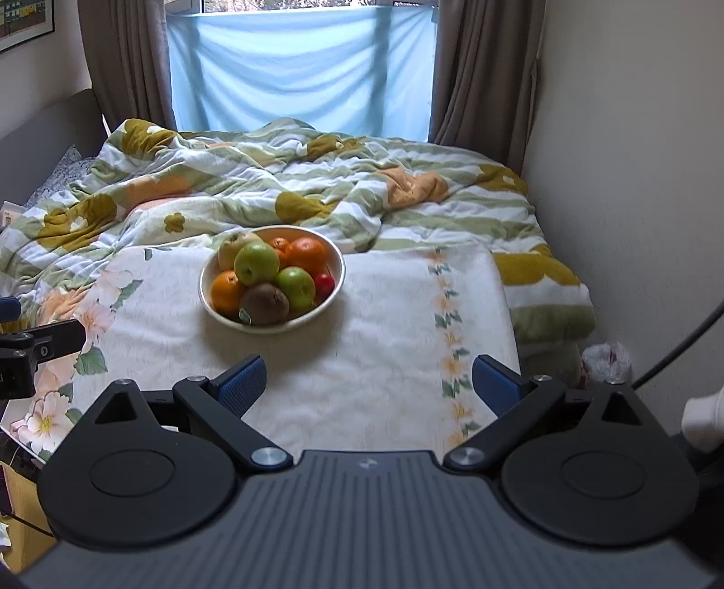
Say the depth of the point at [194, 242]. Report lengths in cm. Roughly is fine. 79cm
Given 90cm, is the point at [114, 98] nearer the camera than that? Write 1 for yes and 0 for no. 0
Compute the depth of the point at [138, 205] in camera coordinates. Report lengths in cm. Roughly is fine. 88cm
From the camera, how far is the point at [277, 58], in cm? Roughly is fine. 127cm
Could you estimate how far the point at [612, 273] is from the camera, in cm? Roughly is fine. 73cm
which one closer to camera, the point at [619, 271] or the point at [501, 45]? the point at [619, 271]
